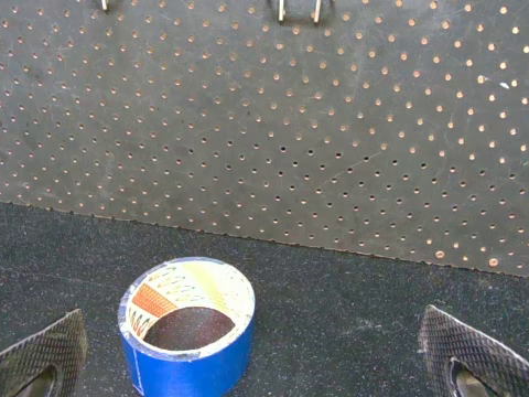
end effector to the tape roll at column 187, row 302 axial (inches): 5.6
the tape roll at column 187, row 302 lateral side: left
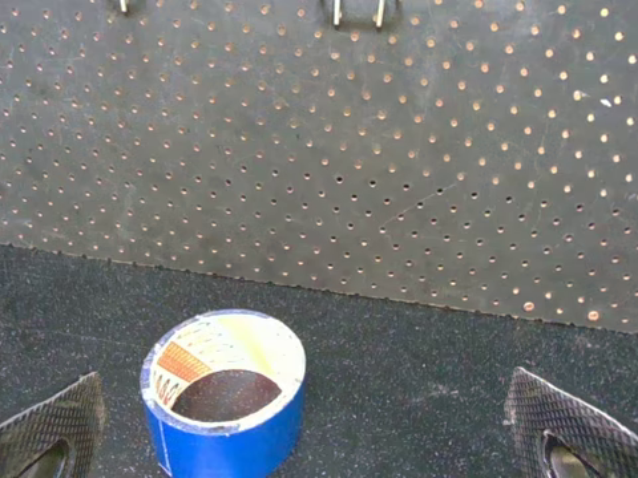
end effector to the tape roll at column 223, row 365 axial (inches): 5.6
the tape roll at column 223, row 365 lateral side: left
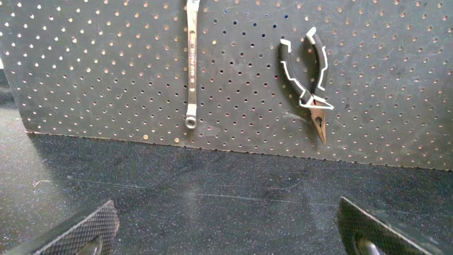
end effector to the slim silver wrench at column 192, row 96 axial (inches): 9.9
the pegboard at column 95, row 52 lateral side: left
